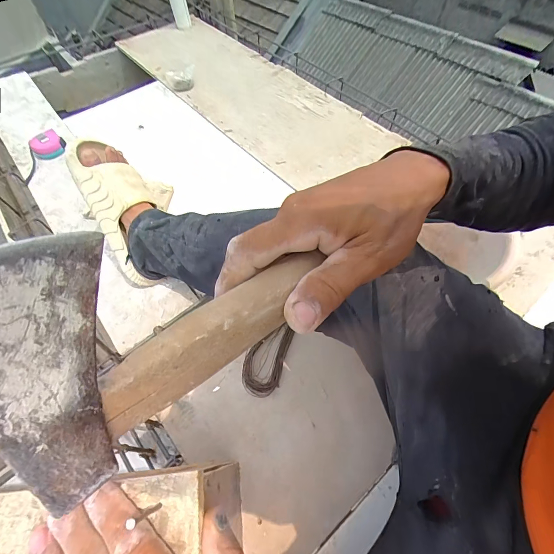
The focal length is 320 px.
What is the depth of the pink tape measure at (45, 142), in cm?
90.6
